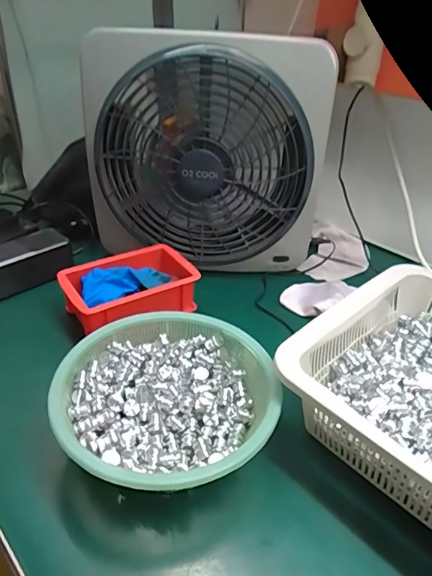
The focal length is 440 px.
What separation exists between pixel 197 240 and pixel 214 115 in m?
0.164

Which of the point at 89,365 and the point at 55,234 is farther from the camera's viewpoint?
the point at 55,234

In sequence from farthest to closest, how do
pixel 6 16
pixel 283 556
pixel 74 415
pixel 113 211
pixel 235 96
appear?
pixel 6 16 > pixel 113 211 > pixel 235 96 > pixel 74 415 > pixel 283 556

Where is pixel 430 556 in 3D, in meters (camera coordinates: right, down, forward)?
(0.152, 0.191, 0.312)

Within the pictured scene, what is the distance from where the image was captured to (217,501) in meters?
0.371

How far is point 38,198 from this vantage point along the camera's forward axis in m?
0.713

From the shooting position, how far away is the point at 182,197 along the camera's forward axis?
556 millimetres

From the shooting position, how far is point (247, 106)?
1.764ft

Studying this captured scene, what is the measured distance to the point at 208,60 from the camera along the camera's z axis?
51.5 cm

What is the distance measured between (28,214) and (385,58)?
7.248 ft

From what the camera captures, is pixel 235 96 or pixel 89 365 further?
pixel 235 96

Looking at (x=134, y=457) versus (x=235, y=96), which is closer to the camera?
(x=134, y=457)

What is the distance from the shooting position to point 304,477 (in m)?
0.372

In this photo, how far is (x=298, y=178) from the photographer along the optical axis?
54.1 centimetres

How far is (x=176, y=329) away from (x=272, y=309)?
0.159 meters

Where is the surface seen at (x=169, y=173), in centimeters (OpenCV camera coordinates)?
(-5.7, -14.1, 54.1)

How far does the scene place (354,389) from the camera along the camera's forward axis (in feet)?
1.280

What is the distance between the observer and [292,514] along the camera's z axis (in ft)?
1.143

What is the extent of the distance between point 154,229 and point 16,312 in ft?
0.687

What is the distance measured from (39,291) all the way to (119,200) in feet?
0.527

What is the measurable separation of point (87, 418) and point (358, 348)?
0.882 feet

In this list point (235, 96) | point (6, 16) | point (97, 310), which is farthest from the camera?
point (6, 16)

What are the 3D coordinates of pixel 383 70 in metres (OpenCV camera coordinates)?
(0.876, -1.135, 2.292)
